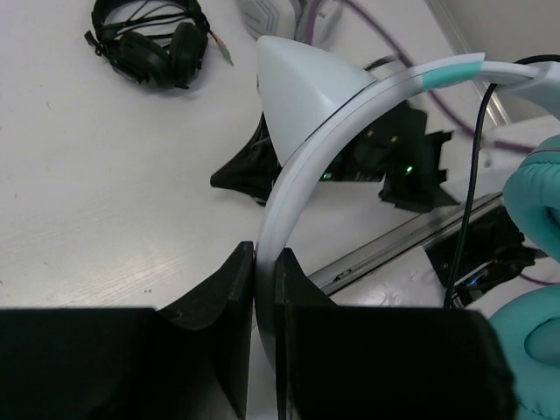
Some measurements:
The cups at 535,194 and the spot at 440,338: which one is nearer to the camera?
Answer:
spot at 440,338
Of the two, the spot at 381,237 and the spot at 187,259, which one is farther back?
Answer:
spot at 381,237
Of the spot at 534,308 and the spot at 53,268, which lies nearer to the camera?
Answer:
spot at 534,308
Please determine how far apart the spot at 53,268 and the cups at 535,194 are. Report lengths in centimetres. Just the number.
Answer:
50.2
Let me know the depth of the spot at 67,230. Report lengths in centimetres. Just the number.
Answer:
45.1
Work out how far the spot at 440,338 is from the spot at 534,308. Report lengths in centimetres. Just the number.
Answer:
17.0
If I drew a straight line from the spot at 187,259 to the spot at 15,273, how long would it be, in centimetres? Just the number.
Answer:
21.0
How far does the spot at 15,273 lie from the point of view of this shot, in centimetres? Just the number.
Answer:
42.6
